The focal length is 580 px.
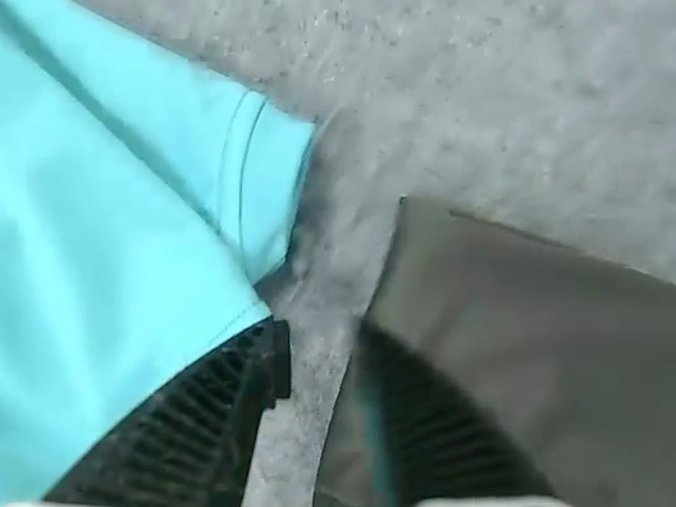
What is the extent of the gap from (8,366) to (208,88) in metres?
0.119

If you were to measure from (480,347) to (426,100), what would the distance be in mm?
95

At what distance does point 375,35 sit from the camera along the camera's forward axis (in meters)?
0.214

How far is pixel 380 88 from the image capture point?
21.8cm

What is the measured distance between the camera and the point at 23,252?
19.4 centimetres

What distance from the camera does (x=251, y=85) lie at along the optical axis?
21.4 centimetres

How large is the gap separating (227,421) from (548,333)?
15.6cm

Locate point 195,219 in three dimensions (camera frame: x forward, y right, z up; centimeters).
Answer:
(18.9, -4.7, 1.1)

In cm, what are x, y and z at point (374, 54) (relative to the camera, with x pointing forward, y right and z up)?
(21.6, 1.3, 7.3)

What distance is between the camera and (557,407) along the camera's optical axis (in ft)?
0.737

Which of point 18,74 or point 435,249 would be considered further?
point 435,249

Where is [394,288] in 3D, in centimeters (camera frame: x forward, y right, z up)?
(22.3, 2.2, -1.3)

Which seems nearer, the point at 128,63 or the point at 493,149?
the point at 128,63

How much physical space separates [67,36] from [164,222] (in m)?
0.070

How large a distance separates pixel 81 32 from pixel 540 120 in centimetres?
16.8

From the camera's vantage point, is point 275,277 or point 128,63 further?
point 275,277

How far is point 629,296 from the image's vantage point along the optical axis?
0.719 ft

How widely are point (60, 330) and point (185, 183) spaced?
6.6 centimetres

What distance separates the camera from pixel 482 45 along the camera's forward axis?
21.9cm

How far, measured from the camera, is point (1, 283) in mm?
196

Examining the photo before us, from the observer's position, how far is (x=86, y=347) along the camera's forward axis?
0.197 meters
